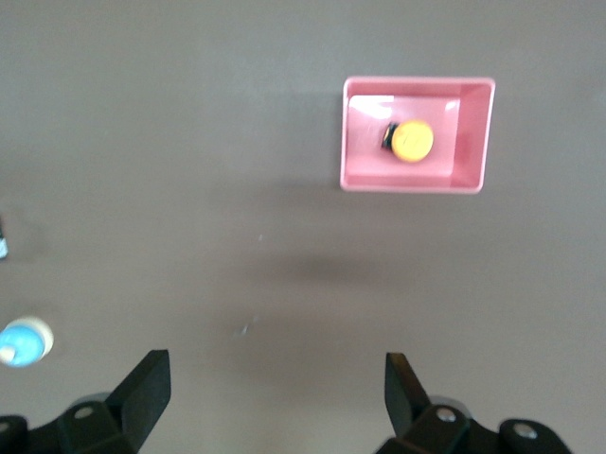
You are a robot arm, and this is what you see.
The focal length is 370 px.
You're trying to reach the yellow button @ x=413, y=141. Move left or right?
Right

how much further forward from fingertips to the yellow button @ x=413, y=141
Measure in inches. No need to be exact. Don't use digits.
Eight inches

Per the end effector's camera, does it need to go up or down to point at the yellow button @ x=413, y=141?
Up

